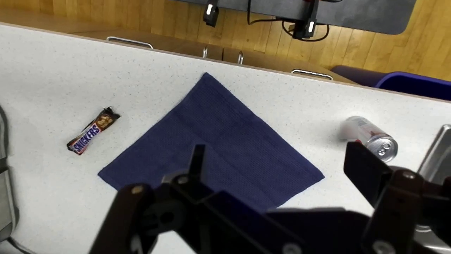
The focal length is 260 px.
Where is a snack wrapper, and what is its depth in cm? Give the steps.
Pixel: (92, 132)
Endpoints: (71, 151), (113, 111)
Apparent size = √((113 − 71)² + (151 − 111)²) = 58 px
True size ≈ 11.5 cm
Depth = focal length × true size ÷ apparent size = 260 × 11.5 ÷ 58 = 51.6 cm
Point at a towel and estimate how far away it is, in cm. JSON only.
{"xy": [215, 134], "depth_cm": 52.4}
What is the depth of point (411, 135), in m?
0.529
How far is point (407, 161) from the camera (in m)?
0.550
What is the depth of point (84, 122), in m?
0.513
